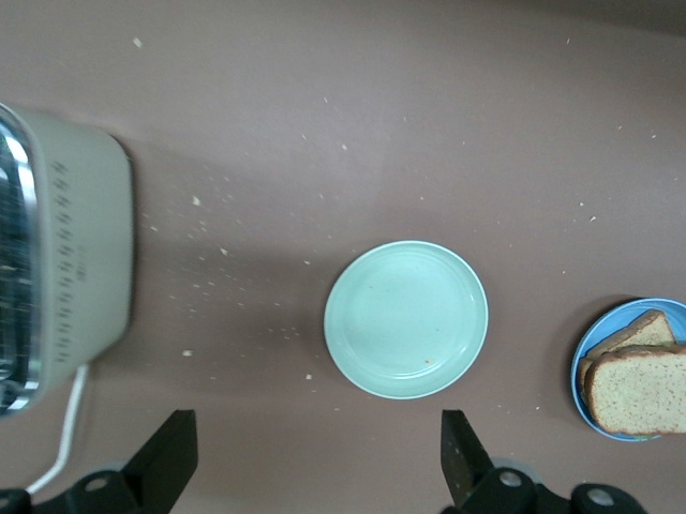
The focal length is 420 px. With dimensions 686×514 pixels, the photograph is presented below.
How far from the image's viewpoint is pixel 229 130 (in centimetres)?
46.2

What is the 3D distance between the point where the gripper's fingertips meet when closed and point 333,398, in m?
0.38

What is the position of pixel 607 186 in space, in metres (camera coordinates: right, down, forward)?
(0.323, -0.093, 0.510)

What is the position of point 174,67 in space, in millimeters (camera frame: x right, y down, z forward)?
(-187, -210, 446)

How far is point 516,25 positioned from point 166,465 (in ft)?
1.76

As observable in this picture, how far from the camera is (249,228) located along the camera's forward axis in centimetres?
48.3

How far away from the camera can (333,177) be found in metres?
0.48

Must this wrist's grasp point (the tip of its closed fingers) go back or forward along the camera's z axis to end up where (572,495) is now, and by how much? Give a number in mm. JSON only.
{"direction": "back", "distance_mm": 65}

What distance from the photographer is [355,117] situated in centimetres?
47.1

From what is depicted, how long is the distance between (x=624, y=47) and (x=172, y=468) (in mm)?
606

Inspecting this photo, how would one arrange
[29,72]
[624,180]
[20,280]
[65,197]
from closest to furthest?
[20,280]
[65,197]
[29,72]
[624,180]

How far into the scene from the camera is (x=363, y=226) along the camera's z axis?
49.4 cm

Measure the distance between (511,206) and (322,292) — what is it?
254mm

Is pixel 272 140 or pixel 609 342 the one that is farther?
pixel 609 342

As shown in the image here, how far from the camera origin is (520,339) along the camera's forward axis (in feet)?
1.77

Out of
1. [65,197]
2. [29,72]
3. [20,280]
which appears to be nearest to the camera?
[20,280]

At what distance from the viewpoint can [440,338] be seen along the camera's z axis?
0.52 metres

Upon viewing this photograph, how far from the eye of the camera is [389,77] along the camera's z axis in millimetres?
466

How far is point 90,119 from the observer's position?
448mm

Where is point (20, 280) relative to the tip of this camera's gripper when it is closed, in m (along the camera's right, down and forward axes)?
(-0.226, -0.049, 0.135)

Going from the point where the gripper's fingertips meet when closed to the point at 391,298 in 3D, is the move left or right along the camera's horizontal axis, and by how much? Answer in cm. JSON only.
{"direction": "right", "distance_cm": 6.5}

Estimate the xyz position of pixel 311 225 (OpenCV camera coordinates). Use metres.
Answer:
(-0.041, -0.043, 0.489)

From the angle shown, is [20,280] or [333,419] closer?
[20,280]

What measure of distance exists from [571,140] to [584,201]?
0.08 m

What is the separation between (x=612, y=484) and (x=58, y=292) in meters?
0.73

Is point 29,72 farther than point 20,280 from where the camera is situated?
Yes

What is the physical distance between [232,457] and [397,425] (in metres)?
0.22
